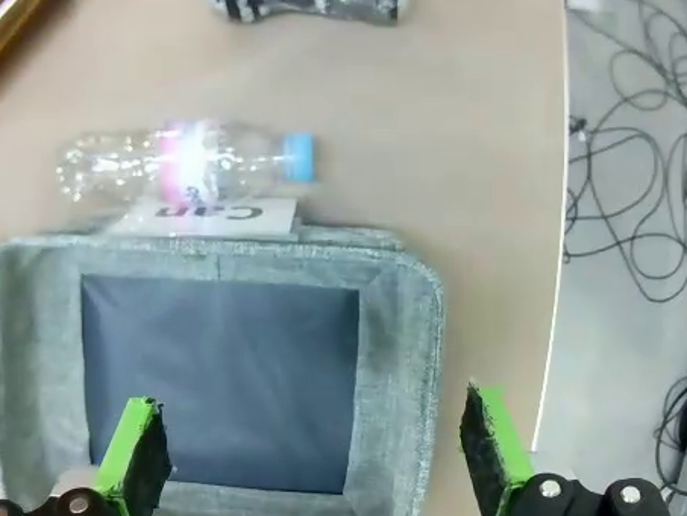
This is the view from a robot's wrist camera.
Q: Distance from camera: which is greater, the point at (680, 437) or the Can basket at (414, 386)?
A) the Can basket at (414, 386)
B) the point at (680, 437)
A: B
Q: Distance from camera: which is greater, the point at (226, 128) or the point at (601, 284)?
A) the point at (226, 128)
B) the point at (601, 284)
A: B
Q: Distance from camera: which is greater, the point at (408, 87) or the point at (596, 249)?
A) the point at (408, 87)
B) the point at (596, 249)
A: B
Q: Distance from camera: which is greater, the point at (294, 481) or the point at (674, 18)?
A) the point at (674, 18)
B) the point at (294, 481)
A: A
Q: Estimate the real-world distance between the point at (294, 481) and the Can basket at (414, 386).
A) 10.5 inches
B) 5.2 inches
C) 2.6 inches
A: B
